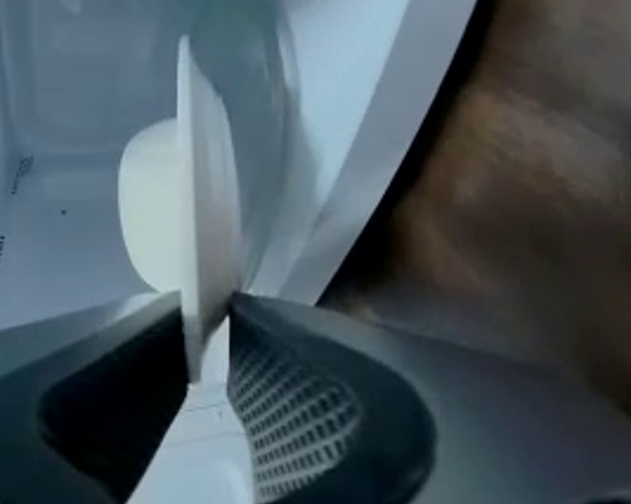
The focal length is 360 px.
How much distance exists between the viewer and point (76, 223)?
0.302 metres

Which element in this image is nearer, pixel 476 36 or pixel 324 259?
pixel 476 36

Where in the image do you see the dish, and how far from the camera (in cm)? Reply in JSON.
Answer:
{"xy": [187, 190], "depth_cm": 9.5}

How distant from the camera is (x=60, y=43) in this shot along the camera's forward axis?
22.9cm

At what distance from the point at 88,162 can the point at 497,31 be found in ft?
1.279

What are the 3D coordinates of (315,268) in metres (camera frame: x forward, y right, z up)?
(0.169, 0.000, -0.008)

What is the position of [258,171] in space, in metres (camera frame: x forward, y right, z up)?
(0.163, -0.026, 0.037)

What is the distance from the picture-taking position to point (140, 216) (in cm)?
12.9

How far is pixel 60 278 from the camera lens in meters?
0.263

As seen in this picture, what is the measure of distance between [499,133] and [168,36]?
30.1 cm

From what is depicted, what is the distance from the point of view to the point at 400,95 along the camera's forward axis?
10.5 cm

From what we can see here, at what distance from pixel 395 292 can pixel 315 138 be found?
84 mm

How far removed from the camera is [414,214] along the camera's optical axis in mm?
158

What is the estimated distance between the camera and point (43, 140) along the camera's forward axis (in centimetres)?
29.6

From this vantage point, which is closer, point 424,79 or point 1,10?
point 424,79

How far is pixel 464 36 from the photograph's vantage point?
0.114 metres

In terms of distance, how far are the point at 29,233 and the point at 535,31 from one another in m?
0.377

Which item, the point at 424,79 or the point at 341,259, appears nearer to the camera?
the point at 424,79
